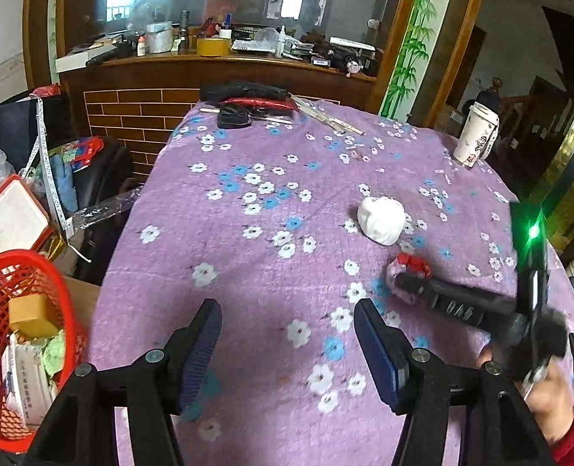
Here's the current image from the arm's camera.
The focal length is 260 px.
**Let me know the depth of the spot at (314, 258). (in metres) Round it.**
0.29 m

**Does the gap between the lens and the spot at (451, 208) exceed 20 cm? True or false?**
true

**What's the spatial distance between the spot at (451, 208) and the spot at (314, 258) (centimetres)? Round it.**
32 cm

